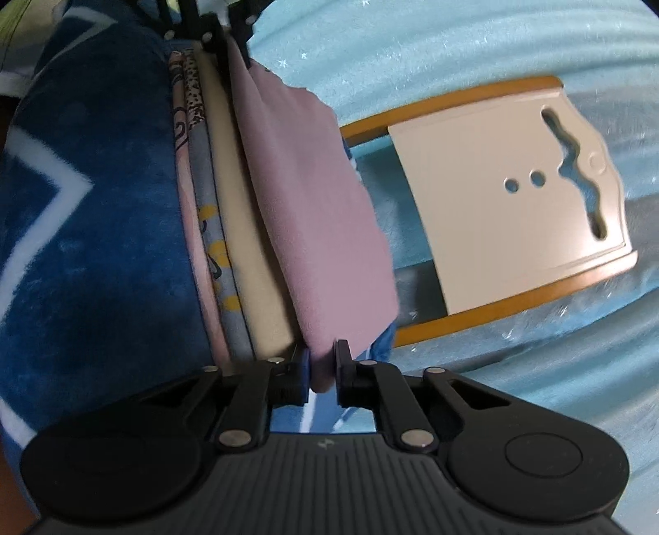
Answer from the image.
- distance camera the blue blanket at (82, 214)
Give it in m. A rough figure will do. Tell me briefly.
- Along the camera's viewing axis, the blue blanket at (82, 214) is 0.10 m out.
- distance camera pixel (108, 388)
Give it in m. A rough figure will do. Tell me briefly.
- Along the camera's viewing axis, pixel (108, 388) is 0.10 m out.
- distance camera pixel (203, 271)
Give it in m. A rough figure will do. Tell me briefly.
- Along the camera's viewing axis, pixel (203, 271) is 0.16 m out.
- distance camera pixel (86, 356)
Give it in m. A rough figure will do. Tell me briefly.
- Along the camera's viewing axis, pixel (86, 356) is 0.10 m out.
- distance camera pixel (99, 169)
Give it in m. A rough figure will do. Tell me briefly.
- Along the camera's viewing axis, pixel (99, 169) is 0.11 m out.
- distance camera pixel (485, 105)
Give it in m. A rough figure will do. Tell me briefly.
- Along the camera's viewing axis, pixel (485, 105) is 0.40 m out.
